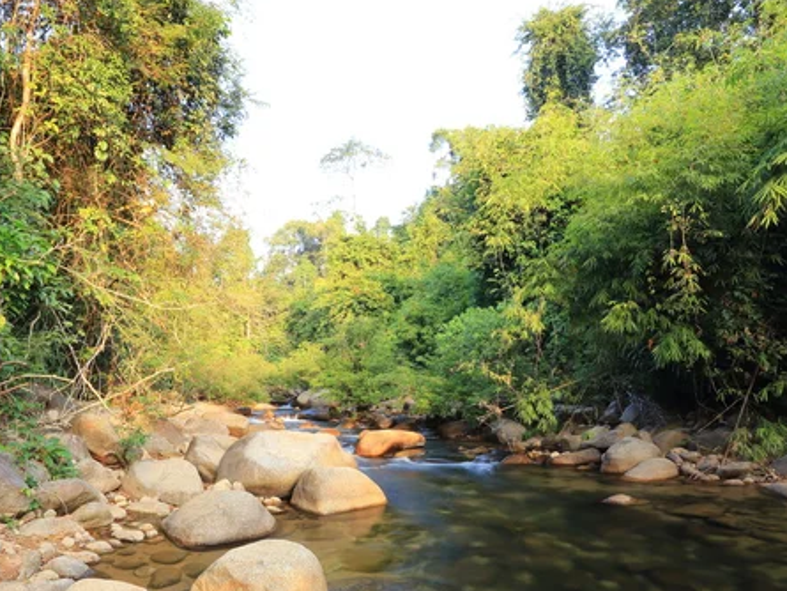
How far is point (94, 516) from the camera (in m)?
5.215
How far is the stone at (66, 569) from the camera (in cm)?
412.9
